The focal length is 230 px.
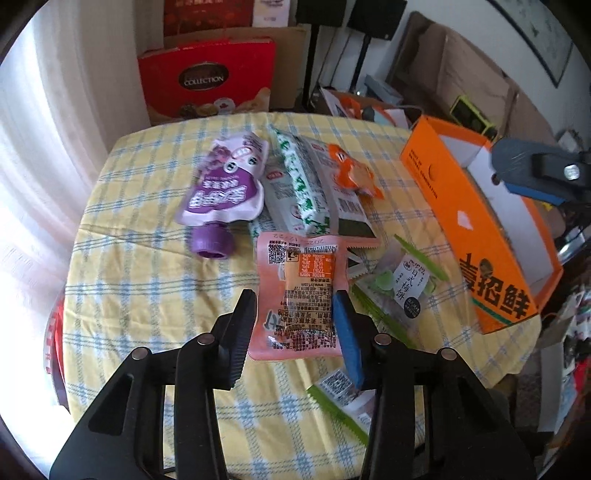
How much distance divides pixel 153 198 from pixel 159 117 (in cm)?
41.8

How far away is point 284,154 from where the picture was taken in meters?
0.202

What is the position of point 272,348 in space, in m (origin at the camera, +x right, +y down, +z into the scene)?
(-0.012, 0.064, 0.121)

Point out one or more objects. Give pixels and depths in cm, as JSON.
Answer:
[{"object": "orange packet", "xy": [351, 170], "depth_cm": 20.3}, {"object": "yellow checked tablecloth", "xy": [147, 280], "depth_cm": 15.1}, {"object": "pink packet", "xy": [295, 291], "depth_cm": 12.7}, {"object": "purple spouted pouch", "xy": [225, 184], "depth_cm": 17.9}, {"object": "box", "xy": [480, 229], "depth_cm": 15.8}]

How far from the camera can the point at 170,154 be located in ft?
0.732

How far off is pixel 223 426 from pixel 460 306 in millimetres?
228

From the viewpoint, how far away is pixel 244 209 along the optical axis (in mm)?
165

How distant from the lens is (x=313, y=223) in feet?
0.534

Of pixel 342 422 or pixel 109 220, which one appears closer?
pixel 342 422

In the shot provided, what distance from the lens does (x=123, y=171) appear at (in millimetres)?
205

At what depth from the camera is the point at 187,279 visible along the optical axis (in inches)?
6.17

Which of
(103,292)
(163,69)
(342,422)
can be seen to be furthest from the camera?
(163,69)

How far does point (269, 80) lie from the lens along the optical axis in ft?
1.468

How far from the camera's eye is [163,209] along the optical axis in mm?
185

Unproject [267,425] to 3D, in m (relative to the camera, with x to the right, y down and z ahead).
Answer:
(-0.017, 0.123, 0.111)

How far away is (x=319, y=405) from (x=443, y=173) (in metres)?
0.243

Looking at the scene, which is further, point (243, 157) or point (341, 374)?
point (243, 157)

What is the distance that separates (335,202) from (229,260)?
0.095 meters
